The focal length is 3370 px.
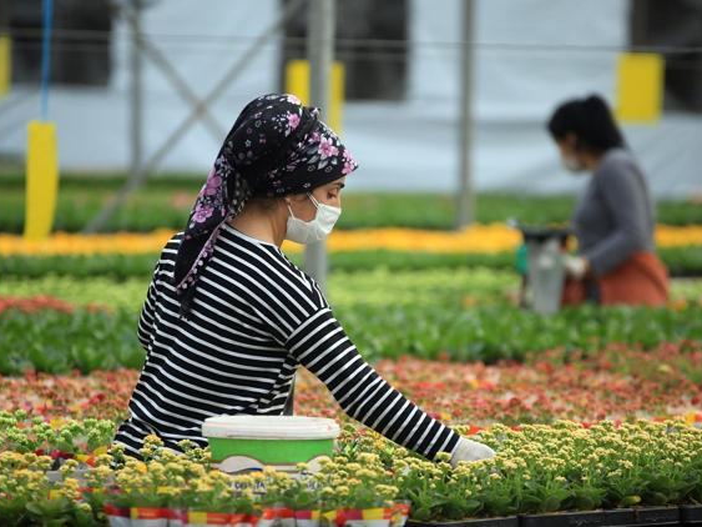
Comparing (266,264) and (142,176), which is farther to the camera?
(142,176)

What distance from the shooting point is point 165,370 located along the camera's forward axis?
31.5 feet

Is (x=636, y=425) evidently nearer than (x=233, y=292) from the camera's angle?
No

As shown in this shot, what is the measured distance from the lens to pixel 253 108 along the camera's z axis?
9604 millimetres

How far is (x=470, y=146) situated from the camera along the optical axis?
31.6 m

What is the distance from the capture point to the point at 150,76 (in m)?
44.8

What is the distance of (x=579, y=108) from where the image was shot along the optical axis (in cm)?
2116

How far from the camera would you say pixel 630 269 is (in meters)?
21.6

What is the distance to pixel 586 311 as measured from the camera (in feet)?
66.6

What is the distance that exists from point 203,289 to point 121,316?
29.9ft

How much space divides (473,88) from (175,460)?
2298cm

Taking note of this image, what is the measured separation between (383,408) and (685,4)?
3810 centimetres

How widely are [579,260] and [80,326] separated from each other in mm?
4587

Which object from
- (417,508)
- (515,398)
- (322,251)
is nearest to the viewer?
(417,508)

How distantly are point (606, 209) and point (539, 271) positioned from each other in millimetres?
616

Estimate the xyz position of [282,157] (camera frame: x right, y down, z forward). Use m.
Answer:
(-0.20, -0.30, 9.61)

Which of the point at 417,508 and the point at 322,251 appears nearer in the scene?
the point at 417,508

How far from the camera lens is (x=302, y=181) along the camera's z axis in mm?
9720

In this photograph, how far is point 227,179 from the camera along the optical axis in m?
9.56

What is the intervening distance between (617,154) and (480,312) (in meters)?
1.39

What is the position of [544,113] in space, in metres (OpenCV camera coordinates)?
(2.69, -2.09, 46.86)

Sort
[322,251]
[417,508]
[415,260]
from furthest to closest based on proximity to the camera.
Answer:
[415,260] > [322,251] > [417,508]

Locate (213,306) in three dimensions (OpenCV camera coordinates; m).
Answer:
(-0.39, 0.12, 9.50)
